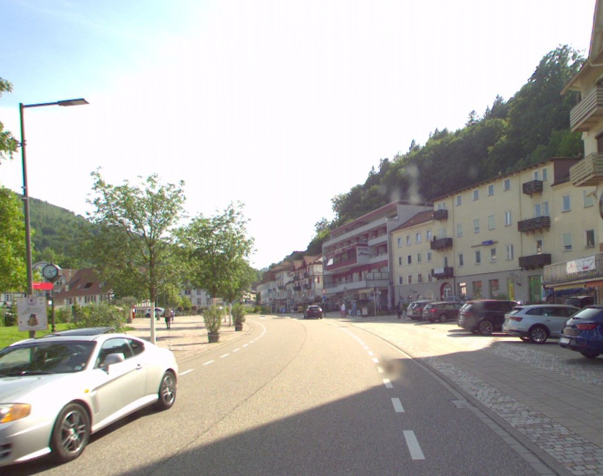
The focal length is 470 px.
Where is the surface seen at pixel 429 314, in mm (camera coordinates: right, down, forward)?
(9348, 5389, 32363)

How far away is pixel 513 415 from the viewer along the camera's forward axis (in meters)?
5.75

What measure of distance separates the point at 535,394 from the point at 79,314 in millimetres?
10993

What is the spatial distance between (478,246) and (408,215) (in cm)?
2233

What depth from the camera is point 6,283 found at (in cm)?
3452

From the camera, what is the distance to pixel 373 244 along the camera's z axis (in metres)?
77.4

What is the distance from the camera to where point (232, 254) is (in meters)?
29.9

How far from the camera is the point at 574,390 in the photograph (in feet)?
23.1

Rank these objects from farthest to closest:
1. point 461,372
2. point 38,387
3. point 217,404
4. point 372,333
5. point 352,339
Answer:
point 372,333, point 352,339, point 461,372, point 217,404, point 38,387

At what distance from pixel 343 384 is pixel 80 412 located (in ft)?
15.8

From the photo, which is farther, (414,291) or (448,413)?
(414,291)

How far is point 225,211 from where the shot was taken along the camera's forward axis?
30.1 m

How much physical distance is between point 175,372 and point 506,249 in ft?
155

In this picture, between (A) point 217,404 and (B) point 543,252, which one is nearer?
(A) point 217,404

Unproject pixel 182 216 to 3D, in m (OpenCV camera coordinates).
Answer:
(-4.31, -0.69, 18.86)

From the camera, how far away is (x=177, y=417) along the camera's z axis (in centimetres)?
683

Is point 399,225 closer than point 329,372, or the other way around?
point 329,372

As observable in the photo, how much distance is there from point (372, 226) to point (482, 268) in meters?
28.2

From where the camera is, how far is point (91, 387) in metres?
5.59

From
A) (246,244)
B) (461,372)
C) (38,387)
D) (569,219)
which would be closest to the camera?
(38,387)

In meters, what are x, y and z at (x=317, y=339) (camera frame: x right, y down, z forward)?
(0.84, 4.94, 22.71)

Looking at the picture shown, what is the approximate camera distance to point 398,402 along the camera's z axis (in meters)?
7.11

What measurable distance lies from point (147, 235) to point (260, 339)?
29.4 feet
